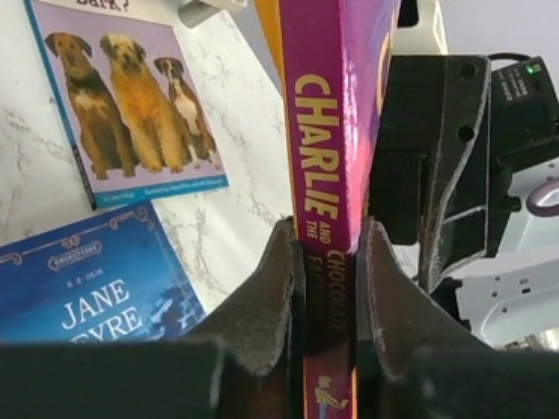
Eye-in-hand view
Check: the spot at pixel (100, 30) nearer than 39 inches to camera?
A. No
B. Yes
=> B. Yes
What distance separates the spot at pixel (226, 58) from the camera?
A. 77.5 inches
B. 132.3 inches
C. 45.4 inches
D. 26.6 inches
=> D. 26.6 inches
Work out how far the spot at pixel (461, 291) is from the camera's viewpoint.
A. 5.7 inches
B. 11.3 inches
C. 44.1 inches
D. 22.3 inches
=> D. 22.3 inches
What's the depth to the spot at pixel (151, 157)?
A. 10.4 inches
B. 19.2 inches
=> B. 19.2 inches
